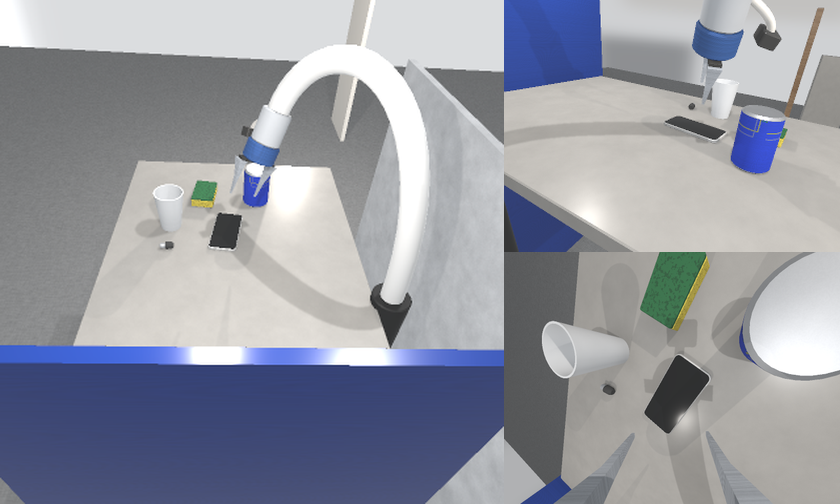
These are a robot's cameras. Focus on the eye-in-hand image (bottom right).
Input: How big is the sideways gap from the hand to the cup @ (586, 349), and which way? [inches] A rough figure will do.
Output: Left: 5 inches.
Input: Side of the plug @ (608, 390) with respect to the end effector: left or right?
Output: Left.
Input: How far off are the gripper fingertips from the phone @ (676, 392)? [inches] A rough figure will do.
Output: ~4 inches.
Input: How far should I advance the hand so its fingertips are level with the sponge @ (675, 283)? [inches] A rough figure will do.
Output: ~3 inches.
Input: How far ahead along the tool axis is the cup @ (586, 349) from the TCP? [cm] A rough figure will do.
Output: ~6 centimeters.
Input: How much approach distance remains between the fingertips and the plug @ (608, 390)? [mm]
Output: ~161 millimeters.
